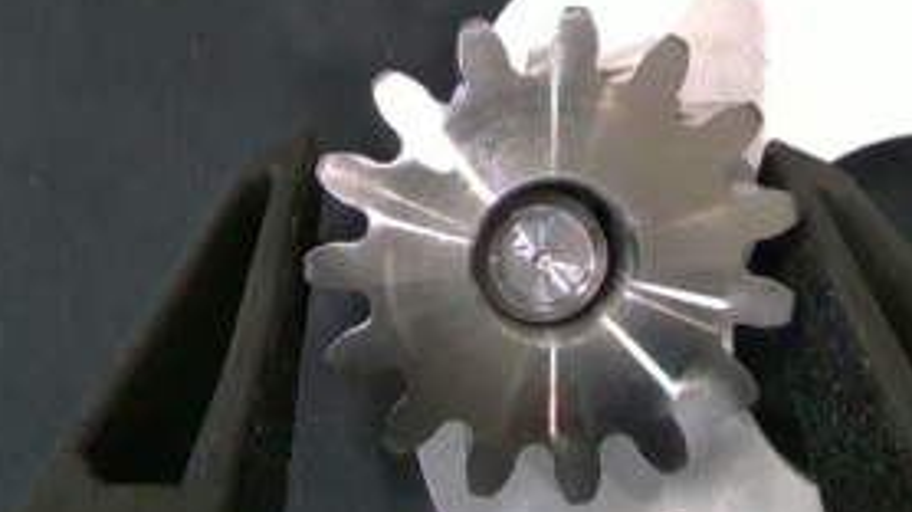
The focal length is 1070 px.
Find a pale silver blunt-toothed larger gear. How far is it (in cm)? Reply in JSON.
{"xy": [562, 205], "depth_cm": 10.7}
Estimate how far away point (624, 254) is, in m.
0.107
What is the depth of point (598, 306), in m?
0.107
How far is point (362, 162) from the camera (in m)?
0.107
